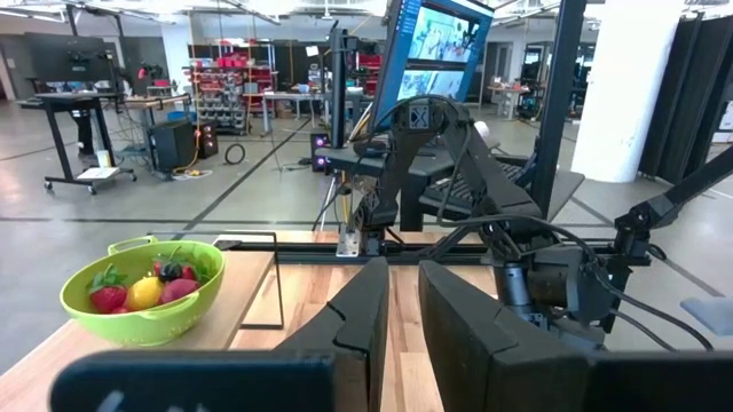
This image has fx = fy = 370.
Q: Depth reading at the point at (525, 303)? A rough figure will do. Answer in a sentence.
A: The camera's distance to the point at (525, 303) comes out to 0.4 meters.
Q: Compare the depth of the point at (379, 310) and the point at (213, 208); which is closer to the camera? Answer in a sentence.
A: Of the point at (379, 310) and the point at (213, 208), the camera is closer to the point at (379, 310).
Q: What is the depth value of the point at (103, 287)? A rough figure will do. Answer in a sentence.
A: From the look of it, the point at (103, 287) is 0.4 meters from the camera.
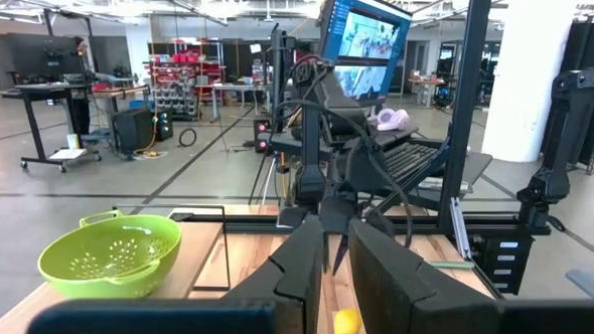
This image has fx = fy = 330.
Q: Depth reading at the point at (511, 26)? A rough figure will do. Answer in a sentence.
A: The camera's distance to the point at (511, 26) comes out to 3.1 meters.
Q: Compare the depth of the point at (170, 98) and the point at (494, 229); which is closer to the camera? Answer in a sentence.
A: Of the point at (170, 98) and the point at (494, 229), the camera is closer to the point at (494, 229).
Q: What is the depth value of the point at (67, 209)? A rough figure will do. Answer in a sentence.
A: From the look of it, the point at (67, 209) is 2.5 meters from the camera.
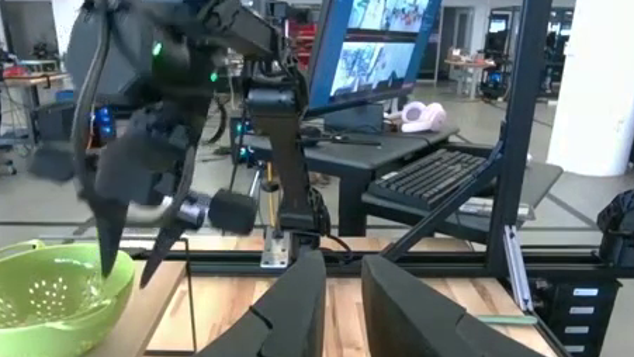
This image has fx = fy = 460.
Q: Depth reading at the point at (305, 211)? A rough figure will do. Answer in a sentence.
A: The camera's distance to the point at (305, 211) comes out to 0.7 meters.
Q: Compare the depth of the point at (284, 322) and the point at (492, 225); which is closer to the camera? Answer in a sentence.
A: Of the point at (284, 322) and the point at (492, 225), the camera is closer to the point at (284, 322).
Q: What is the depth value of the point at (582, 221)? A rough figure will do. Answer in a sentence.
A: From the look of it, the point at (582, 221) is 2.8 meters from the camera.
